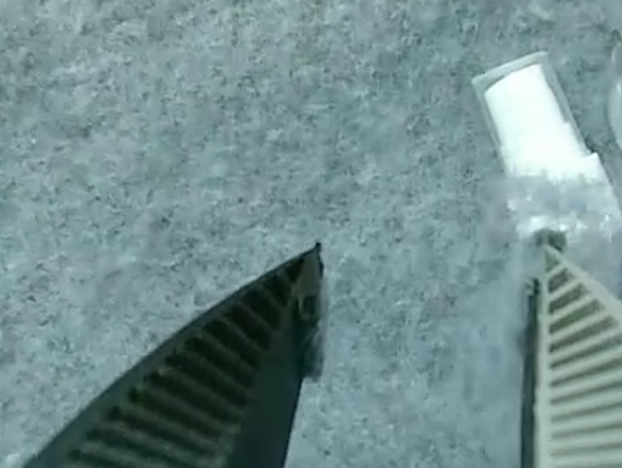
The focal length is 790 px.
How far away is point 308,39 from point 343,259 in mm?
54

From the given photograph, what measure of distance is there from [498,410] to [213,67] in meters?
0.107

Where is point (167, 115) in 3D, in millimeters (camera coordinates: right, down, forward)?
(-35, -29, 195)

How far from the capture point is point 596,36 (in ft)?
0.570

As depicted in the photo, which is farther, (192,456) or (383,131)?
(383,131)

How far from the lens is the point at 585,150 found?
0.177m

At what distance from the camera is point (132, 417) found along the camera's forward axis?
99mm

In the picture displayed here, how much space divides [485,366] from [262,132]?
0.077m

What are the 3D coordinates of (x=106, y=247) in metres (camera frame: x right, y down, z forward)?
(-0.052, 0.003, 0.204)

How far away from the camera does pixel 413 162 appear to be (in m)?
0.186

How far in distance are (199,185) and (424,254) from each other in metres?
0.058

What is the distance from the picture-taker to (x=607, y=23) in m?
0.173

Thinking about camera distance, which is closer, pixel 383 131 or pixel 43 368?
pixel 383 131

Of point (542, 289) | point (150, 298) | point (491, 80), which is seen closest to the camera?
point (542, 289)

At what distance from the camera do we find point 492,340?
19.0 centimetres

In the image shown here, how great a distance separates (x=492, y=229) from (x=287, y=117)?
0.056m

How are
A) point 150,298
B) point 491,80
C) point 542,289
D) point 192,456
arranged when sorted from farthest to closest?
point 150,298
point 491,80
point 542,289
point 192,456

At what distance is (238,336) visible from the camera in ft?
0.383

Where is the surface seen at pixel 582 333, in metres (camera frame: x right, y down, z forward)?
(0.038, 0.014, 0.110)

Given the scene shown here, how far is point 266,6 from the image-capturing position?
0.186 meters

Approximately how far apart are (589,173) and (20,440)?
159 mm

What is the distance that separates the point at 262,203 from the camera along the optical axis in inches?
7.67

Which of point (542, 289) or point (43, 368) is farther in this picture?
point (43, 368)
